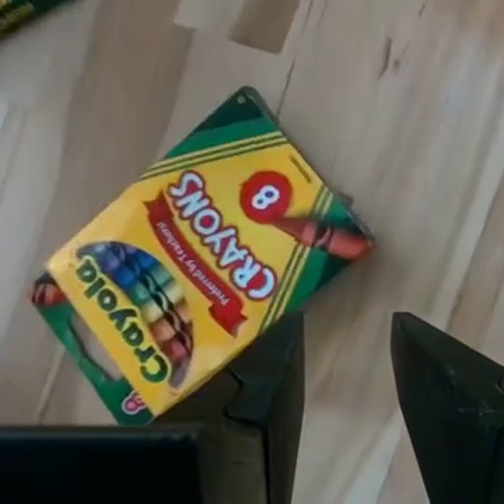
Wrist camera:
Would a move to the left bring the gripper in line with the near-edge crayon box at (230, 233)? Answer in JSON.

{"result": true}

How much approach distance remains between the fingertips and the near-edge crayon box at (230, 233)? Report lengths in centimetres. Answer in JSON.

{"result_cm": 4.9}

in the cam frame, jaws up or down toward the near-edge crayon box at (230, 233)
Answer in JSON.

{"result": "up"}

